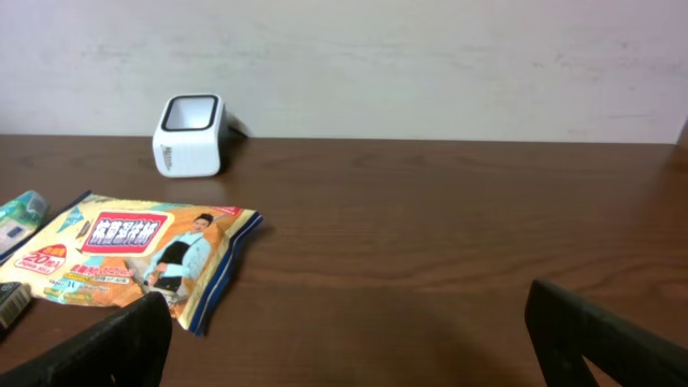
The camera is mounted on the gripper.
To reach the white barcode scanner, the hand has to go left.
The left/right displacement of the printed snack pouch near (120, 248) relative to the tool tip is 19.8 cm left.
